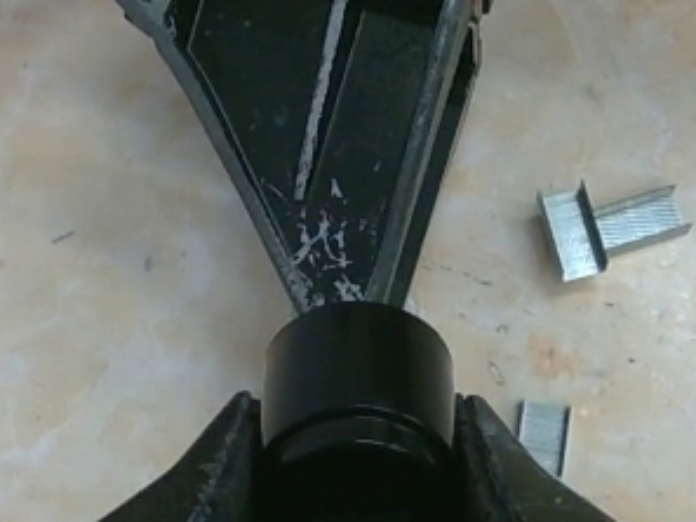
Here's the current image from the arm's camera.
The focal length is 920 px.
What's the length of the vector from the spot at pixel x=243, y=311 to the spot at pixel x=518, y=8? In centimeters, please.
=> 12.6 cm
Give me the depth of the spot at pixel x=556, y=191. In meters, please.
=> 0.266 m
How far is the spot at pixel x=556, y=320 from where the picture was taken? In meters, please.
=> 0.255 m
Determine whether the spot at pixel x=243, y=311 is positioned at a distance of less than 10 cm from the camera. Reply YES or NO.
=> NO
